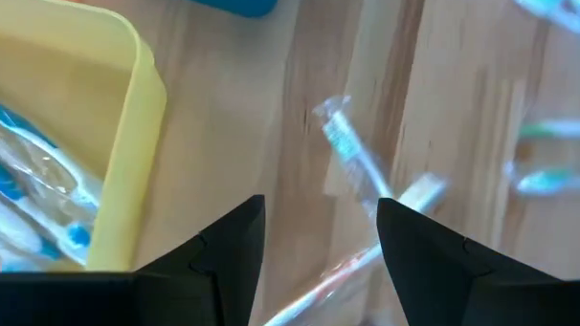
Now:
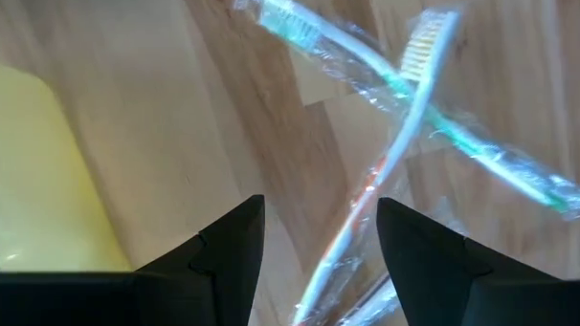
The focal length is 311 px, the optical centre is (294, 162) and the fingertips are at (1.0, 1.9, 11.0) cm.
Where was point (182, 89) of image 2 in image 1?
[249, 142]
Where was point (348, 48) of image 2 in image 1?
[370, 171]
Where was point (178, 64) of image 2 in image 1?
[256, 125]
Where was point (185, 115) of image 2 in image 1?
[241, 159]
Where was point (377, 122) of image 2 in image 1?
[367, 229]
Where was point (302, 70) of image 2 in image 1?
[334, 170]
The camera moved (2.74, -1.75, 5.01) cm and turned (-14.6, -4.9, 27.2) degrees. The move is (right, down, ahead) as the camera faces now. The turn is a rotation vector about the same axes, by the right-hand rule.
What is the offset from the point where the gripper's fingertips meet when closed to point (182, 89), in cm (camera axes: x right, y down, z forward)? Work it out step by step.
Match in image 1: (249, 142)
Lens distortion: small
Corrected for the turn = (249, 142) rotated by (14.6, 4.9, -27.2) degrees = (251, 81)
Parallax in x = 251 - 182 = 69 px
Pixels from centre = 251 - 294 = -43 px
Depth = (focal length × move right - pixels from centre × move ahead) / parallax = (311 × 2.74 - (-43) × 5.01) / 69 = (852.14 - (-215.43)) / 69 = 1067.57 / 69 = 15.5 cm
Right of the camera = (x - centre x) × depth / focal length = (182 - 294) × 15.5 / 311 = -5.6 cm
Down from the camera = (y - centre y) × depth / focal length = (89 - 162) × 15.5 / 311 = -3.6 cm
Offset = (right, down, depth) - fingertips = (-5.6, -3.6, 15.5) - (1.0, 1.9, 11.0) = (-6.6, -5.5, 4.5) cm
Between the fingers? no
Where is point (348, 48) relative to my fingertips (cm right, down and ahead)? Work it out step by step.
Match in image 1: (370, 171)
Lens distortion: small
Corrected for the turn = (370, 171) rotated by (14.6, 4.9, -27.2) degrees = (378, 47)
Parallax in x = 378 - 348 = 30 px
Pixels from centre = 378 - 294 = 84 px
Depth = (focal length × move right - pixels from centre × move ahead) / parallax = (311 × 2.74 - 84 × 5.01) / 30 = (852.14 - 420.84) / 30 = 431.3 / 30 = 14.4 cm
Right of the camera = (x - centre x) × depth / focal length = (348 - 294) × 14.4 / 311 = 2.5 cm
Down from the camera = (y - centre y) × depth / focal length = (48 - 162) × 14.4 / 311 = -5.3 cm
Offset = (right, down, depth) - fingertips = (2.5, -5.3, 14.4) - (1.0, 1.9, 11.0) = (1.5, -7.2, 3.4) cm
Between the fingers? no
